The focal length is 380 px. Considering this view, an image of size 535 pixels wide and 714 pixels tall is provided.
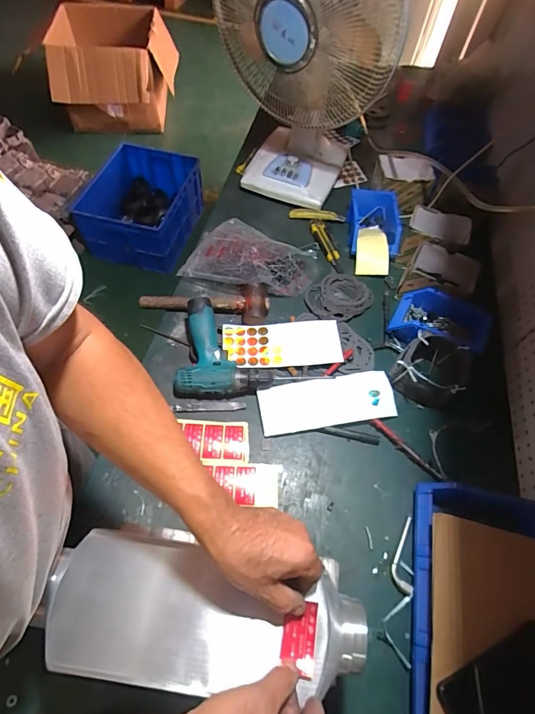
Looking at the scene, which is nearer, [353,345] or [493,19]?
[353,345]

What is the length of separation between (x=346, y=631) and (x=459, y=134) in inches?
49.85

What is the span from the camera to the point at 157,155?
1909mm

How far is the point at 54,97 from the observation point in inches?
82.04

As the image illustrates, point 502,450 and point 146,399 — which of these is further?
point 502,450

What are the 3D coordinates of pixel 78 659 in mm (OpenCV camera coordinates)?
(-190, 304, 383)

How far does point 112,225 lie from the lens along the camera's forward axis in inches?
64.65

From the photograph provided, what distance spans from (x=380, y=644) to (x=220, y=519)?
0.396 metres

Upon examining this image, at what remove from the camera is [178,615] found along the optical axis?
0.402m

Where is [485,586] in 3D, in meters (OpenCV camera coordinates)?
(0.301, 0.317, 0.527)

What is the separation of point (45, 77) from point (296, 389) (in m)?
2.538

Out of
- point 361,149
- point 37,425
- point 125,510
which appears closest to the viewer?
point 37,425

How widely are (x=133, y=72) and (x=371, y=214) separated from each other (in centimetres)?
188.3

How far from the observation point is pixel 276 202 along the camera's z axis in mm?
1053

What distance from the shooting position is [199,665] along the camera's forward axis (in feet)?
1.257

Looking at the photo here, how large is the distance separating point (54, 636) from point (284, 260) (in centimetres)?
73.9

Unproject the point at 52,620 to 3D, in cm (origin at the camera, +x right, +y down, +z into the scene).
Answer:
(-22.2, 27.2, 39.4)

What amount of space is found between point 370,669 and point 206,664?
29.8cm

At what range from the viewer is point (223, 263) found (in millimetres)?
868

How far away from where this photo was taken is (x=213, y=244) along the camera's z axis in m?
0.895

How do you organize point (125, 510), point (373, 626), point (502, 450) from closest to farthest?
1. point (373, 626)
2. point (125, 510)
3. point (502, 450)

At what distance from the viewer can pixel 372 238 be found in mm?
949
